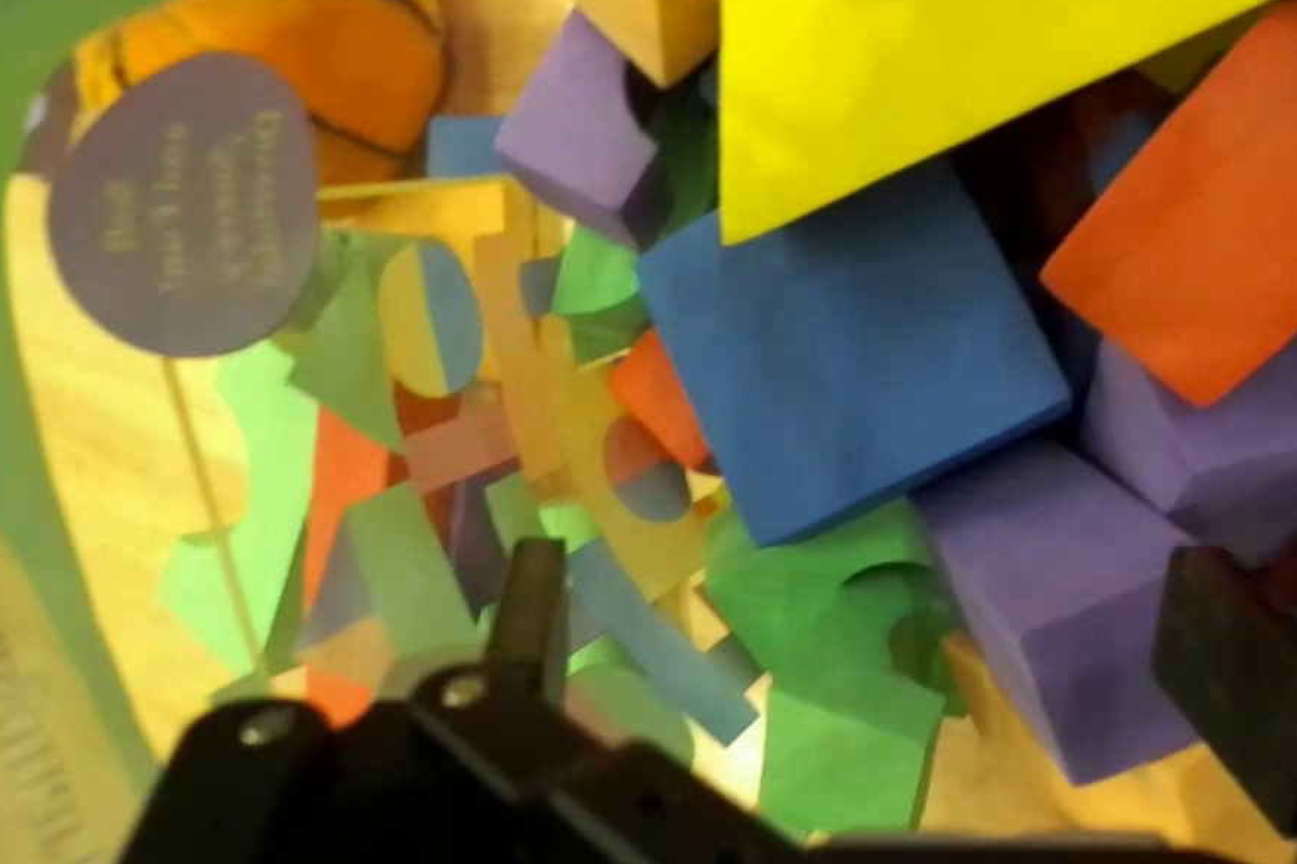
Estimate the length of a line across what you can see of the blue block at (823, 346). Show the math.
True size ≈ 7.3 cm
Endpoints: (694, 404), (1006, 266)
Size in pixels = √((1006 - 694)² + (404 - 266)²) = 341 px
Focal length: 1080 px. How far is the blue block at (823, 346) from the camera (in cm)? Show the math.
Distance = focal length × true size / size in pixels = 1080 × 7.3 / 341 = 23.1 cm
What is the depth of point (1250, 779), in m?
0.134
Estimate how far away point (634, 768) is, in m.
0.094
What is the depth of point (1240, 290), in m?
0.172
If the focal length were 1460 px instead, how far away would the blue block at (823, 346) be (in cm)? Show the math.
Distance = focal length × true size / size in pixels = 1460 × 7.3 / 341 = 31.3 cm
